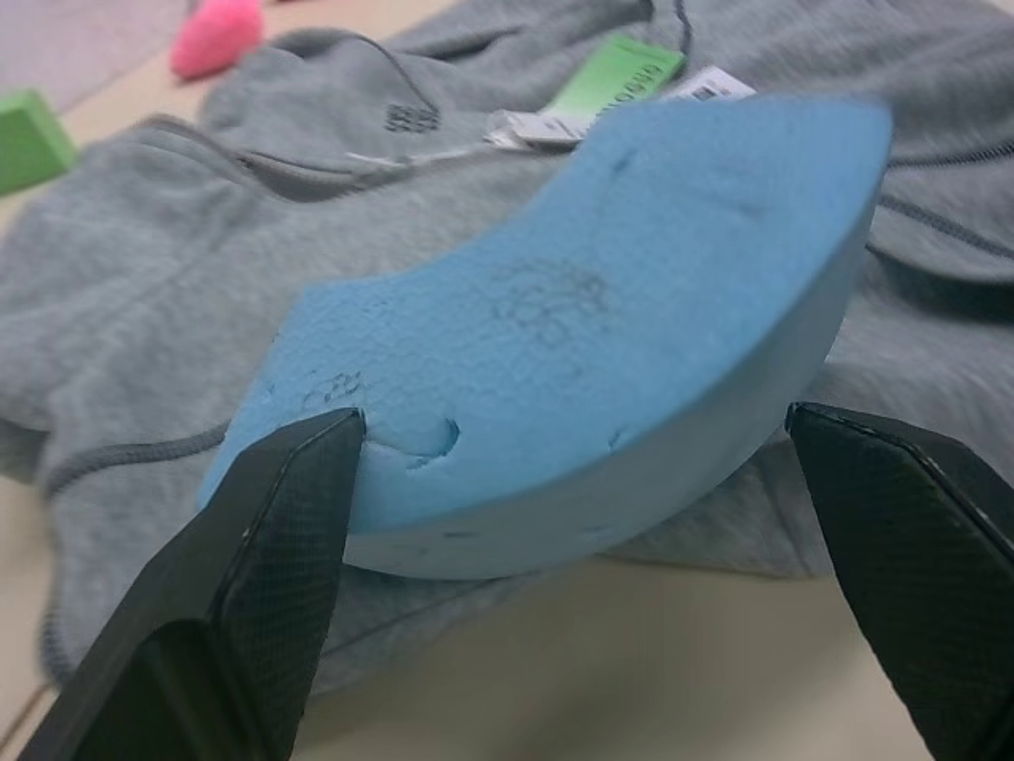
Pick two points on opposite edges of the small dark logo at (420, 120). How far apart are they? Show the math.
Actual size ~ 2.4 cm
Opposite edges: (387, 117), (439, 123)
Size in the image = sqrt((439 - 387)**2 + (123 - 117)**2) = 52 px
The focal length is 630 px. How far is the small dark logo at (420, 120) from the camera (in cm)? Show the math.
Distance = focal length * actual size / size in the image = 630 * 2.4 / 52 = 29.1 cm
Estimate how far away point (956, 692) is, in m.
0.07
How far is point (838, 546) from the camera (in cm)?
8.7
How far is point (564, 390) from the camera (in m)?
0.09
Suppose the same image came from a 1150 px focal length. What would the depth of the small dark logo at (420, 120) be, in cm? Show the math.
Distance = focal length * actual size / size in the image = 1150 * 2.4 / 52 = 53.1 cm
